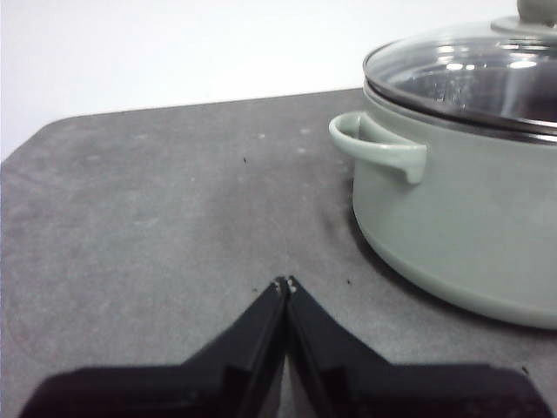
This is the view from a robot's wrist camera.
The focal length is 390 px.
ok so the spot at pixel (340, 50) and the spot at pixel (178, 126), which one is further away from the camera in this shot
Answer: The spot at pixel (340, 50).
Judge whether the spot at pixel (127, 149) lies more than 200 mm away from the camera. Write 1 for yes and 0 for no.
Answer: 1
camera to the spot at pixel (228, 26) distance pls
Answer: About 694 mm.
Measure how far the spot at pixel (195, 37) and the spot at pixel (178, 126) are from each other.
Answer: About 174 mm.
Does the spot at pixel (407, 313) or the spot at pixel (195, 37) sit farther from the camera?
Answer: The spot at pixel (195, 37).
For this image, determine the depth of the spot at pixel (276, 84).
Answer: About 760 mm.
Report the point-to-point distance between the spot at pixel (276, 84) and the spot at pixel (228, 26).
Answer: About 133 mm.
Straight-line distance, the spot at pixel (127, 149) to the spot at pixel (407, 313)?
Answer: About 463 mm.
